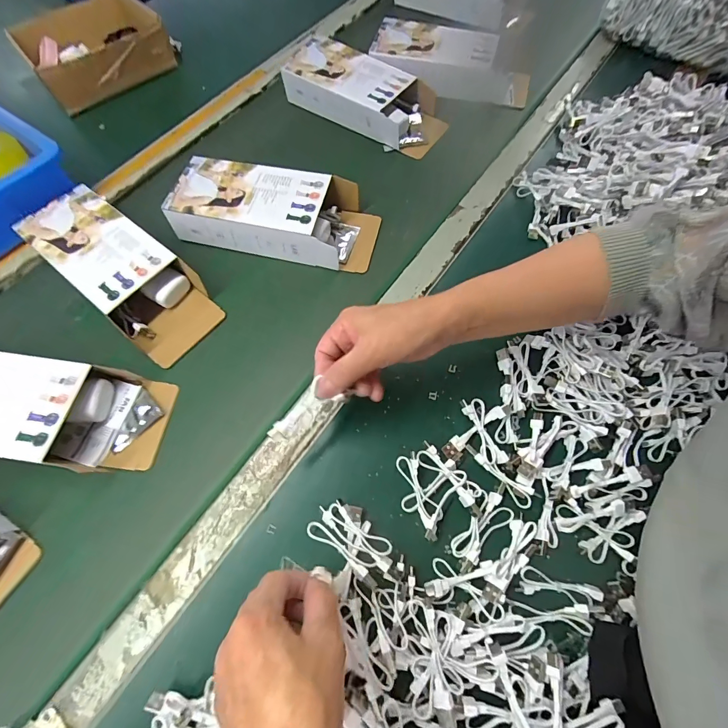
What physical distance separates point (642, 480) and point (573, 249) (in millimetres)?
221

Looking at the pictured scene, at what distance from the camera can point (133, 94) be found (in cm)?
64.1

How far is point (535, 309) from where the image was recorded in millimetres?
307

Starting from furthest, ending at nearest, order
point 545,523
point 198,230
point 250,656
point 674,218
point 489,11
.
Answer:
point 489,11 → point 198,230 → point 545,523 → point 674,218 → point 250,656

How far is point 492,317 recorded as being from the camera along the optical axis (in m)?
0.30

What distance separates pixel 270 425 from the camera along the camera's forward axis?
387 mm

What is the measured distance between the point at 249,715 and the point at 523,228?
1.728ft

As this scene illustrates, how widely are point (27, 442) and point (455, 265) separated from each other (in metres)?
0.47

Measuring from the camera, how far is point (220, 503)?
1.156 feet

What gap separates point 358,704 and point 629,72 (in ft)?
2.98

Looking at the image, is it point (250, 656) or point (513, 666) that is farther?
point (513, 666)

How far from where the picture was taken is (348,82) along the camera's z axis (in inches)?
21.01

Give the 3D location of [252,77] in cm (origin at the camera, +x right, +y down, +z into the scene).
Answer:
(-18.3, -47.2, 60.6)

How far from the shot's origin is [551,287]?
302mm

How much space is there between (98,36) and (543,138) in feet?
2.63

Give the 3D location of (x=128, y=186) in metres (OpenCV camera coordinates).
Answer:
(-0.338, -0.255, 0.528)

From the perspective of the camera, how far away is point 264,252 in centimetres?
46.8

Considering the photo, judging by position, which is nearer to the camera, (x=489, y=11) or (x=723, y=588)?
(x=723, y=588)

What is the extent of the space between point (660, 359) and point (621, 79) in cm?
52.1

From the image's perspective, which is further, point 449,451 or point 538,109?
point 538,109

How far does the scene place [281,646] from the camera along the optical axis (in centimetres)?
19.8

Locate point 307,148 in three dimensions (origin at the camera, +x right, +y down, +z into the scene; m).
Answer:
(-0.101, -0.382, 0.649)

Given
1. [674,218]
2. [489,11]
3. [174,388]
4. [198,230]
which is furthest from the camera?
[489,11]
